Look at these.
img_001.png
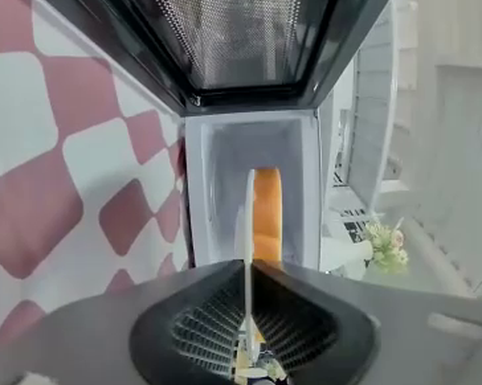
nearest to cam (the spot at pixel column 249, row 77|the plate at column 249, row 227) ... The plate at column 249, row 227
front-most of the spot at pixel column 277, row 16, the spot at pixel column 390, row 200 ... The spot at pixel column 277, row 16
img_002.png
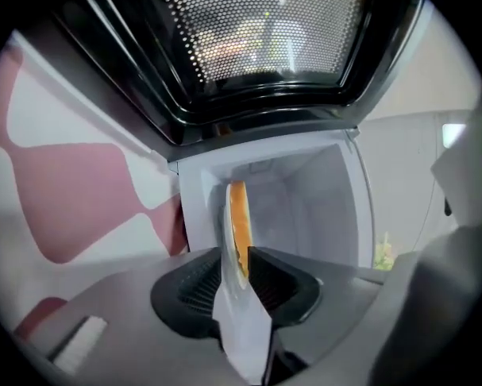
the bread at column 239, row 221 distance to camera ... 13.6 cm
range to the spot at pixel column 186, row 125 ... 8.5 cm
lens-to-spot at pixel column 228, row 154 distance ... 12.8 cm
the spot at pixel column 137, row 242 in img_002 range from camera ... 7.5 cm
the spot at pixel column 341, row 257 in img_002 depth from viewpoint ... 14.0 cm
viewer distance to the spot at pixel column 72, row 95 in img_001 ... 12.5 cm
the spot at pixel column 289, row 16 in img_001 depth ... 12.2 cm
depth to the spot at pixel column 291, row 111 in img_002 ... 8.8 cm
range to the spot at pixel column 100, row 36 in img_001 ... 12.1 cm
